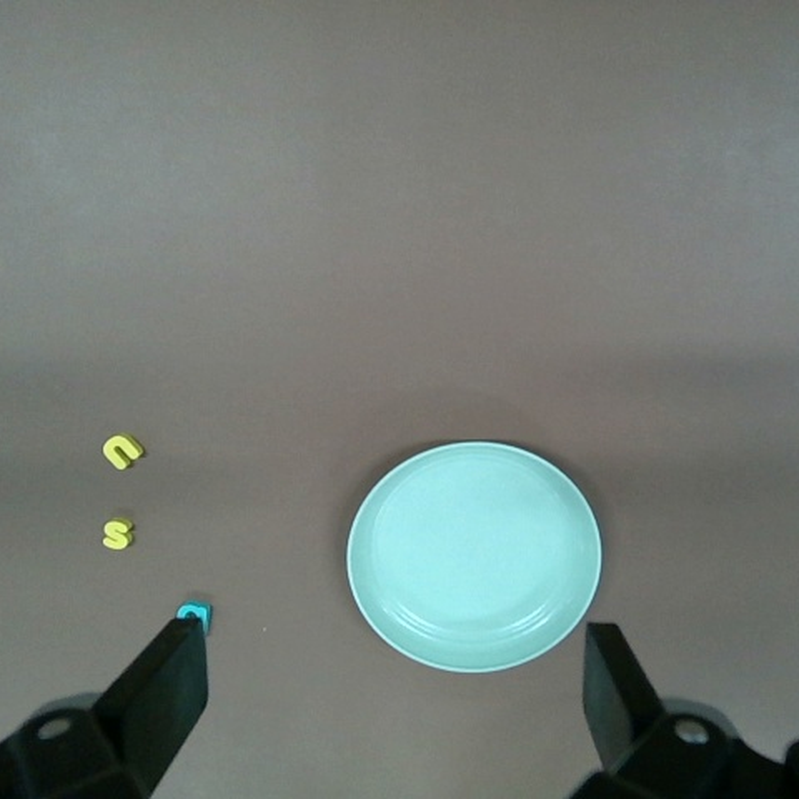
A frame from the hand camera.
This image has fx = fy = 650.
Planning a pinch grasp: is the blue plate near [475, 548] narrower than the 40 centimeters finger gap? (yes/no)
yes
